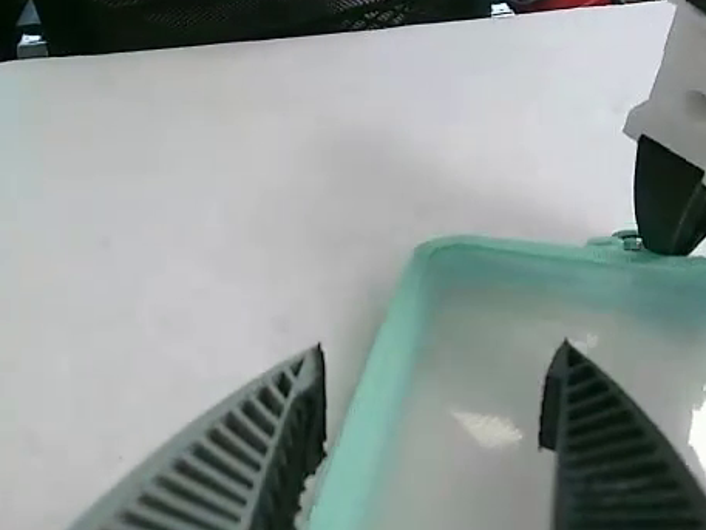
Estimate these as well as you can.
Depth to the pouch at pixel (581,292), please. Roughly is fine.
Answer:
29 cm
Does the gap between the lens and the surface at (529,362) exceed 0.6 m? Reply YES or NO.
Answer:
NO
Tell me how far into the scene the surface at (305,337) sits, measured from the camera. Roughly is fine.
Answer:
28 cm
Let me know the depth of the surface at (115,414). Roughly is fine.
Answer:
25 cm
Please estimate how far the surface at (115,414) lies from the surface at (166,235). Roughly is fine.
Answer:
9 cm
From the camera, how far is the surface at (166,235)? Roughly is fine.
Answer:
32 cm
